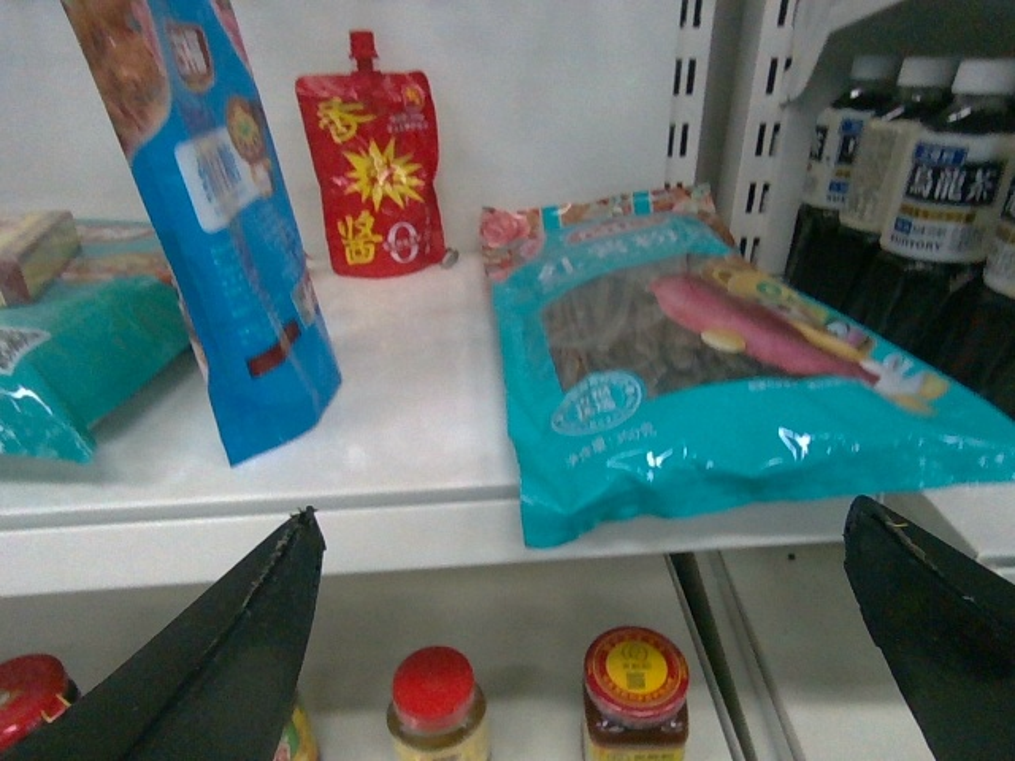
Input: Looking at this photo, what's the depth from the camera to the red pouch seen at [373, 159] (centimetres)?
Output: 48.4 centimetres
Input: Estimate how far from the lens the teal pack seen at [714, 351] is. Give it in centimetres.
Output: 29.0 centimetres
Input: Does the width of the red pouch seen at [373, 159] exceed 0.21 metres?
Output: No
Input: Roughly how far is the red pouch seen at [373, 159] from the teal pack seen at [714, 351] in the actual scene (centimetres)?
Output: 32.1 centimetres
